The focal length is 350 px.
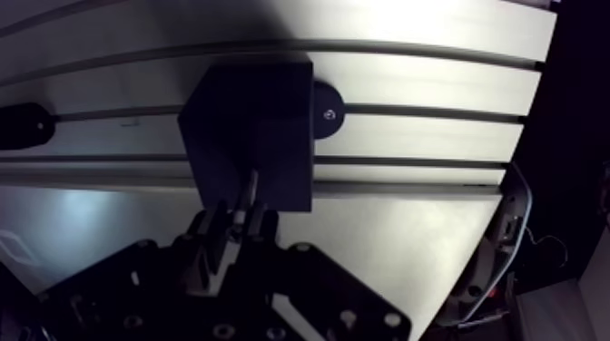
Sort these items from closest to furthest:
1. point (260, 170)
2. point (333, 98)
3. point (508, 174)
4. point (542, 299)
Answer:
point (260, 170)
point (333, 98)
point (508, 174)
point (542, 299)

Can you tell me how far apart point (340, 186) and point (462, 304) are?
27.7 centimetres

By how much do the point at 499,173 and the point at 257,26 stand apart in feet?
0.799

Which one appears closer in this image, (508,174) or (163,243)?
(508,174)

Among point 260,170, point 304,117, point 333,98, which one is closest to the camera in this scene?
point 304,117

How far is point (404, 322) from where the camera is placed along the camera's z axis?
0.090 m

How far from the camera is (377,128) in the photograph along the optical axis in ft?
0.865

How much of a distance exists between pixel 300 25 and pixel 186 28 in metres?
0.079

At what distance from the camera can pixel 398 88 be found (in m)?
0.238

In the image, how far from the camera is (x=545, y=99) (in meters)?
1.149

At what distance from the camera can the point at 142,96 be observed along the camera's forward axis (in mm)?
254

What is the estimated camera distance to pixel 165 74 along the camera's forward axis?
0.790 ft

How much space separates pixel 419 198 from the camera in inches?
11.67

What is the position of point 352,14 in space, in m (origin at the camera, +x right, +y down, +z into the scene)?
(0.033, -0.107, 0.204)

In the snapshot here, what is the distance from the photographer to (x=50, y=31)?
0.690 feet

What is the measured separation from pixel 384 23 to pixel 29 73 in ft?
1.022

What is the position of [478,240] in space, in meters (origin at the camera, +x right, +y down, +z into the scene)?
(0.189, 0.065, 0.332)

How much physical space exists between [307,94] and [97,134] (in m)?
0.212

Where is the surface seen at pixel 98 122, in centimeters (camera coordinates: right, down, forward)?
(-18.4, -5.2, 27.4)

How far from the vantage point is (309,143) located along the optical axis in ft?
0.630

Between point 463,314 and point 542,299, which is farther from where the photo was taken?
point 542,299

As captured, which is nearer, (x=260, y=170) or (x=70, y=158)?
(x=260, y=170)
